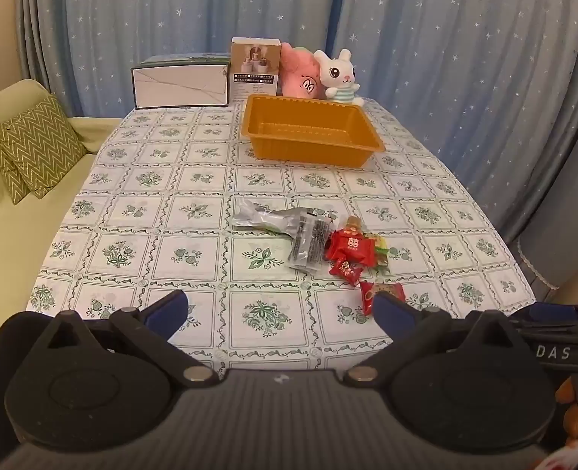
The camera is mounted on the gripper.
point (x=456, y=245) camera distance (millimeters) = 426
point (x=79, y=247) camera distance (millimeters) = 327
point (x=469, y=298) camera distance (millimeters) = 349
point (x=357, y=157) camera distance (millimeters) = 521
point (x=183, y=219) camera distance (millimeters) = 396
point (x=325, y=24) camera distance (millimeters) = 732
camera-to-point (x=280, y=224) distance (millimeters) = 388
